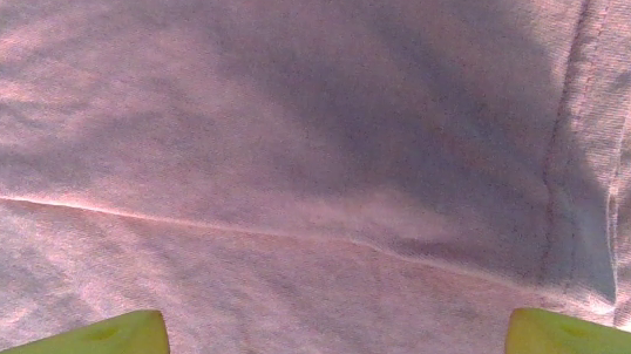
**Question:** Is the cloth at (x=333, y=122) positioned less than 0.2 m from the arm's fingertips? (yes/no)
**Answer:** yes

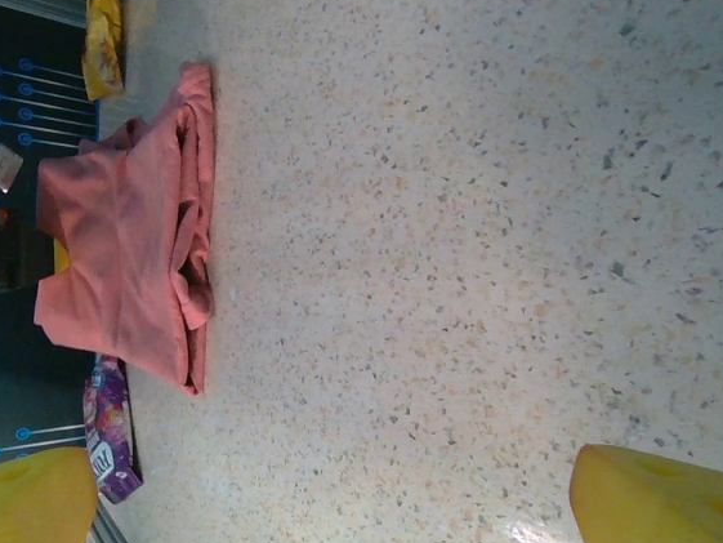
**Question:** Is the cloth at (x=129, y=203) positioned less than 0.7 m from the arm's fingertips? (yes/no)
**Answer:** yes

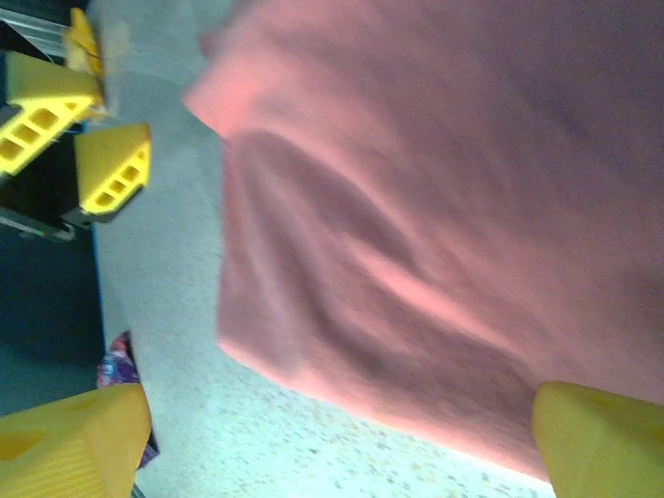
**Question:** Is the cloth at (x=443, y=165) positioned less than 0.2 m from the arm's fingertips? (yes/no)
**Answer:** yes

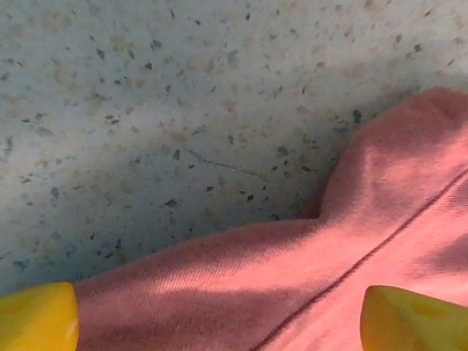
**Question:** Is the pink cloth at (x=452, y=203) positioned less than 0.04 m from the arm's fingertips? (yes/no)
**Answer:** no

